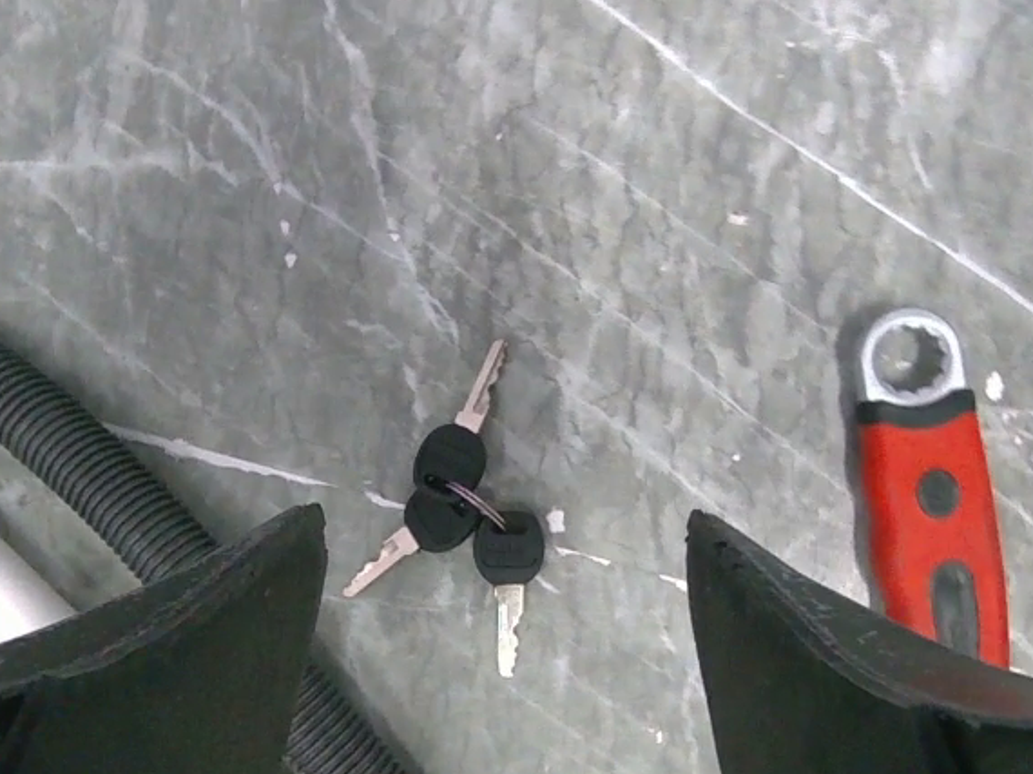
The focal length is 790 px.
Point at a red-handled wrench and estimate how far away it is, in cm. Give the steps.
Pixel: (936, 546)
Edges: (866, 500), (990, 482)
Size in pixels = √((990 − 866)² + (500 − 482)²) = 125 px
Real size ≈ 3.5 cm
Distance from the camera = focal length × real size ÷ size in pixels = 790 × 3.5 ÷ 125 = 22.1 cm
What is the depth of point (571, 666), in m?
0.253
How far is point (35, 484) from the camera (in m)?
0.265
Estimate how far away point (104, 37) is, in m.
0.261
